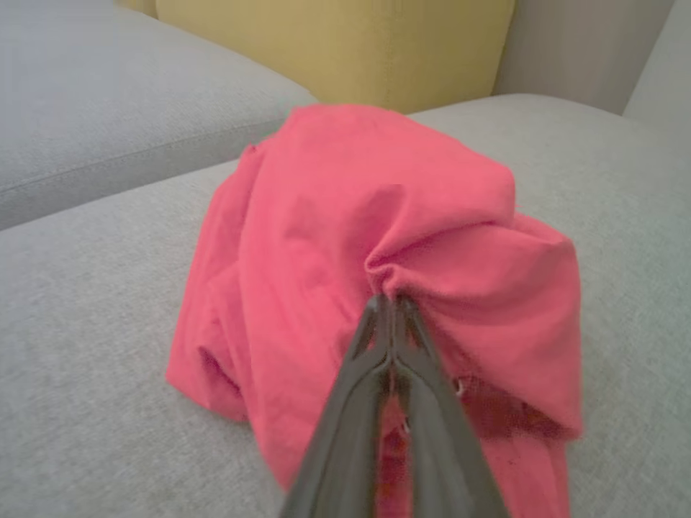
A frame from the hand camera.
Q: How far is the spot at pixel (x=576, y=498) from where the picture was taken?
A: I'd estimate 0.111 m.
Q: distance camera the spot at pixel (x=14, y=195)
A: About 0.369 m from the camera.
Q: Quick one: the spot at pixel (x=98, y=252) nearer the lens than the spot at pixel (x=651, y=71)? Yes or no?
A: yes
